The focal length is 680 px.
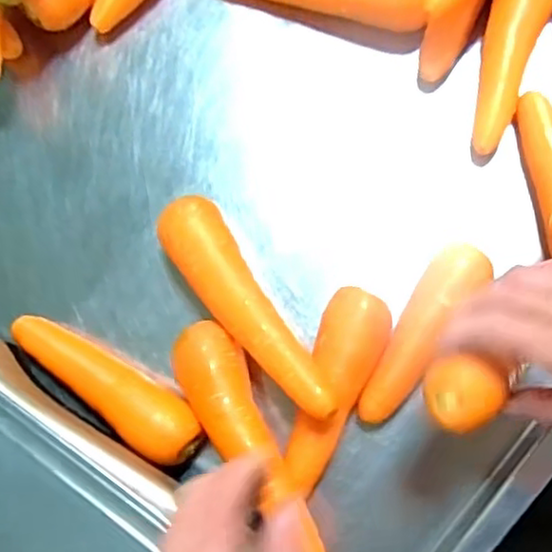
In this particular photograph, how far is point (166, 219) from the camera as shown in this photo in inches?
19.84

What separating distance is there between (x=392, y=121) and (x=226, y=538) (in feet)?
1.182

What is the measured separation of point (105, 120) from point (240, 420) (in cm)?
27.3

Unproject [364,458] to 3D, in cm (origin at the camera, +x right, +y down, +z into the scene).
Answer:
(6.6, 13.3, 47.8)

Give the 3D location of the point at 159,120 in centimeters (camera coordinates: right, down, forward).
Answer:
(-8.9, -12.0, 57.0)

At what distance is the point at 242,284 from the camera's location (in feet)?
1.556

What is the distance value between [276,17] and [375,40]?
0.082 m

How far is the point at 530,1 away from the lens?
0.497 m

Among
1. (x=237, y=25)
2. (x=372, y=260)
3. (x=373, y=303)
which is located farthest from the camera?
(x=237, y=25)

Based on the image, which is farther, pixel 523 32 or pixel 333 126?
pixel 333 126

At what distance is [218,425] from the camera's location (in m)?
0.455

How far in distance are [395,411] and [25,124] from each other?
0.375m

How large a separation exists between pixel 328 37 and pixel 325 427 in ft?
1.009

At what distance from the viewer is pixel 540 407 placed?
0.354 m

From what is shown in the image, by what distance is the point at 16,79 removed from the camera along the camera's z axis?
0.603 metres

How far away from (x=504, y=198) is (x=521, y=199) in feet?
0.041

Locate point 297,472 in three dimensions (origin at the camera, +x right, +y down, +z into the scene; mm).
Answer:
(16, 136, 457)

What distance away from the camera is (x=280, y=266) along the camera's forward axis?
0.525m

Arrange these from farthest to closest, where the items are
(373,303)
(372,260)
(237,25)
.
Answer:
1. (237,25)
2. (372,260)
3. (373,303)

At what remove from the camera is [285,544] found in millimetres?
309

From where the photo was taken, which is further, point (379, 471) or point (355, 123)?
point (355, 123)

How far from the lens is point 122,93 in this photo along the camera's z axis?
22.82 inches
